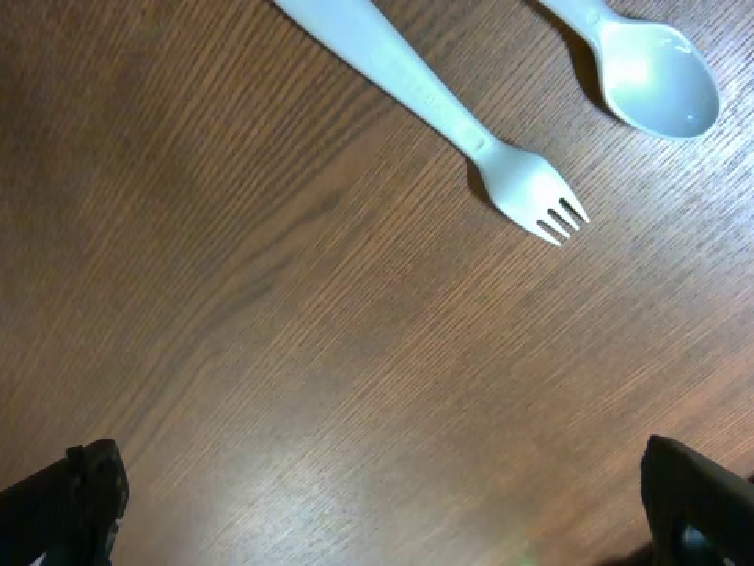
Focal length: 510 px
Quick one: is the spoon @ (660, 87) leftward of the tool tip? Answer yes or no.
No.
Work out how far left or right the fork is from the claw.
Best guess: 0.008 m to the left.
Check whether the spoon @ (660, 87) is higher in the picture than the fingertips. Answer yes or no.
Yes.
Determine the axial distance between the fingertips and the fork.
Around 0.126 m to go.
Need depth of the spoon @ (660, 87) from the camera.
Roughly 0.187 m.
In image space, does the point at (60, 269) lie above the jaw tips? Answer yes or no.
Yes.
